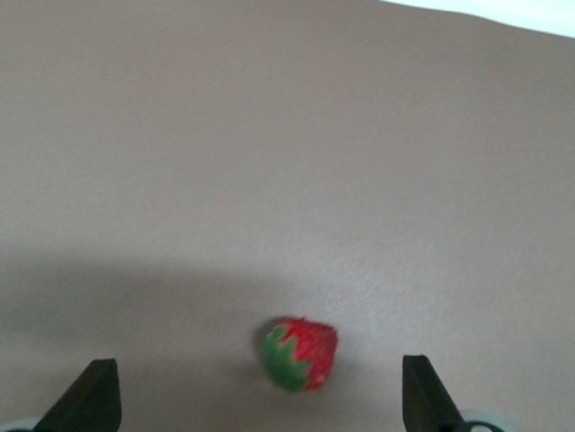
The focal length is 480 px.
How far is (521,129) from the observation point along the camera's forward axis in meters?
0.254

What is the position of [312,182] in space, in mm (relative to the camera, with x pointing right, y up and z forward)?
(13, 17, 242)

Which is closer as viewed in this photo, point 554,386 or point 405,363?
point 405,363

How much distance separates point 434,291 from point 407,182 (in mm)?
55

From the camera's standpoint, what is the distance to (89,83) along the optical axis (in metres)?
0.243

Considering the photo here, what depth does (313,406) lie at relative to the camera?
0.224 meters

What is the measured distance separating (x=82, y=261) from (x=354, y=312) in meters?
0.130

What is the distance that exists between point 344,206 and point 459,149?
69mm

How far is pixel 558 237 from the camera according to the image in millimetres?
245

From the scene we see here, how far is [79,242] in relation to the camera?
0.229 meters

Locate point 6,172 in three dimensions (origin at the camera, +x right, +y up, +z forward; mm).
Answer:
(-135, 21, 232)

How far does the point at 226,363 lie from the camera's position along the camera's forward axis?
0.224 m

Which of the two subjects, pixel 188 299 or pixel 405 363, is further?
pixel 188 299

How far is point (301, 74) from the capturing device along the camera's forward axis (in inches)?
9.90

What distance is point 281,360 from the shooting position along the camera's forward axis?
0.207 meters

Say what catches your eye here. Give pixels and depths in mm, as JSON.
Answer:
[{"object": "strawberry", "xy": [301, 353], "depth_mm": 205}]

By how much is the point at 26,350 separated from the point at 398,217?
183 mm

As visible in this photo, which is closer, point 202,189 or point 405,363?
point 405,363
